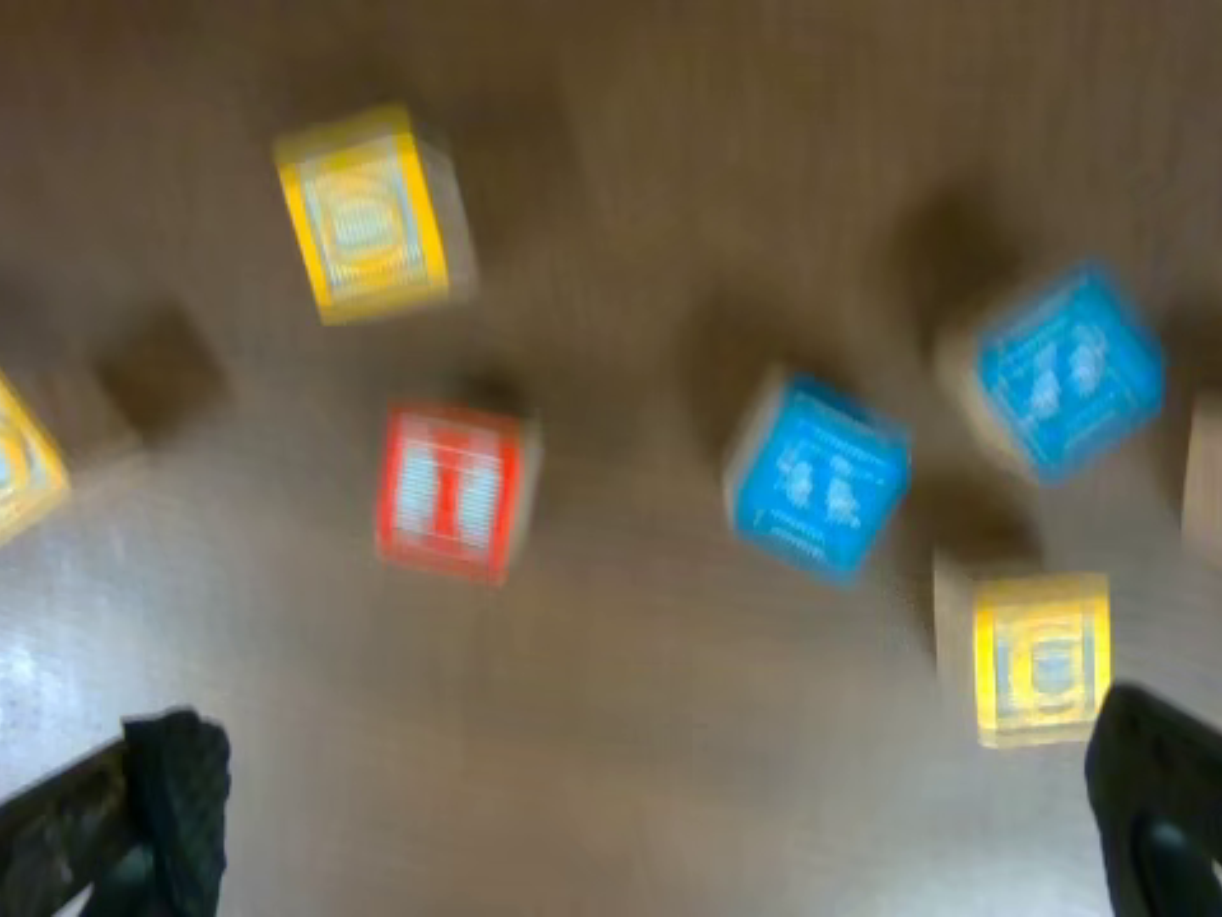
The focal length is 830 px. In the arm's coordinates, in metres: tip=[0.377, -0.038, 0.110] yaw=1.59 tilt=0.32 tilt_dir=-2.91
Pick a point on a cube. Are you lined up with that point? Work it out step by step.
Cube: pixel (367, 179)
Spot straight below the gripper: (660, 521)
Error right in the image ≈ -0.061 m
Error up in the image ≈ 0.079 m
Image right, in the arm's axes = (cos(yaw), sin(yaw)) = (cos(1.59), sin(1.59)) = (-0.019, 1.000)
Image up, in the arm's axes = (-sin(yaw), cos(yaw)) = (-1.000, -0.019)
Move = error right × image right + error up × image up = -0.061 × (-0.019, 1.000) + 0.079 × (-1.000, -0.019) = (-0.078, -0.063) m
Target = tip + move = (0.377, -0.038) + (-0.078, -0.063) = (0.299, -0.101) m
Distance to move = √((-0.078)² + (-0.063)²) = 0.100 m
Lined up (within 0.02 m)? 0.100 ≥ 0.02, so no
